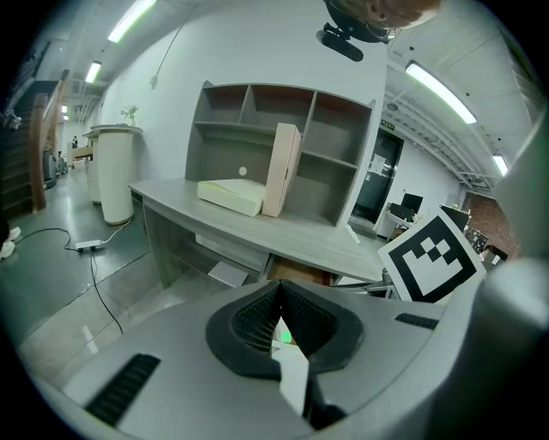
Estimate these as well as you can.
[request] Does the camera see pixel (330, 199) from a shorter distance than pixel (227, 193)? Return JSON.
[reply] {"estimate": false}
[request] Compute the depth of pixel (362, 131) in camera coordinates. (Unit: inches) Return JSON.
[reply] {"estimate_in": 18.1}
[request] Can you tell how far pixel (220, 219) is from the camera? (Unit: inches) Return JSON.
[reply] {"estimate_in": 13.9}
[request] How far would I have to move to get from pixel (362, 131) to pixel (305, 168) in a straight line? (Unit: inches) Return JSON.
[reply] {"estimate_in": 12.7}
